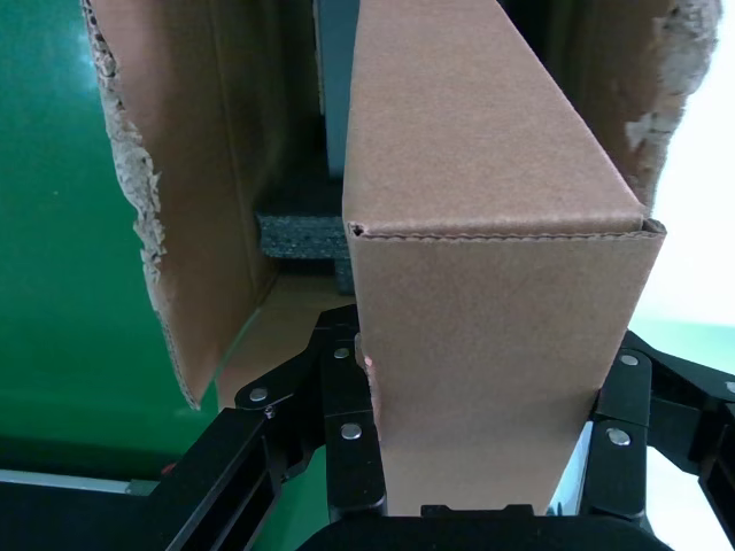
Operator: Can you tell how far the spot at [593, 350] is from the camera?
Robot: 101 millimeters
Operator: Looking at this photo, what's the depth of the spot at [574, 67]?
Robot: 368 millimeters
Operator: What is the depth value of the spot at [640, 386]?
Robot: 108 millimeters
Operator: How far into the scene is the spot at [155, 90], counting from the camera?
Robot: 290 millimeters
